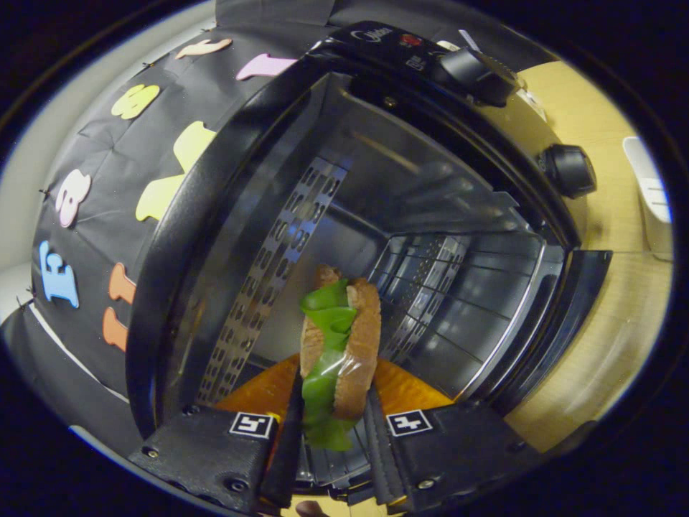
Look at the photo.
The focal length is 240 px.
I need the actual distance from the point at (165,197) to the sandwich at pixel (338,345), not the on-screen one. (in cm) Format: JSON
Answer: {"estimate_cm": 66.6}
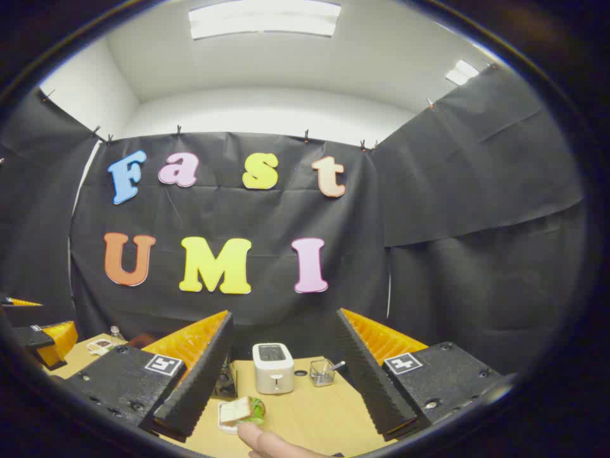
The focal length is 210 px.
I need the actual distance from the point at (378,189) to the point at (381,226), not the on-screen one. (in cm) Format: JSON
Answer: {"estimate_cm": 27.3}
